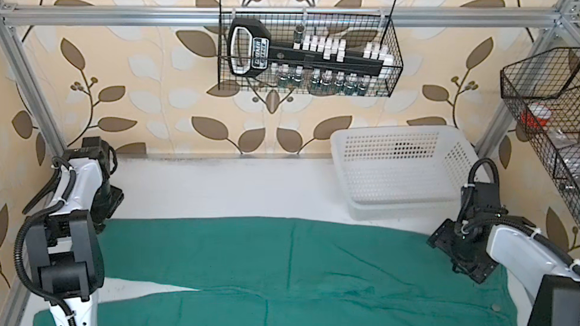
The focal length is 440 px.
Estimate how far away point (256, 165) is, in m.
1.23
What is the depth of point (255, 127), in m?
1.19
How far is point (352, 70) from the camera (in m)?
0.85
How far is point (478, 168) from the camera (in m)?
0.80
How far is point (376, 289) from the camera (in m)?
0.93
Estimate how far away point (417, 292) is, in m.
0.95
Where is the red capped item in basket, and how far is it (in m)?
(534, 116), 0.826 m
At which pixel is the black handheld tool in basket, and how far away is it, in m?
(251, 49), 0.861 m
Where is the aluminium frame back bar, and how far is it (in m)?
(196, 16), 0.919 m
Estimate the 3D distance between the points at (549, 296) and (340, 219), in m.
0.62
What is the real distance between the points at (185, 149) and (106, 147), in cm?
33.4
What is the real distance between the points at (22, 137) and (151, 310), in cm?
54.0
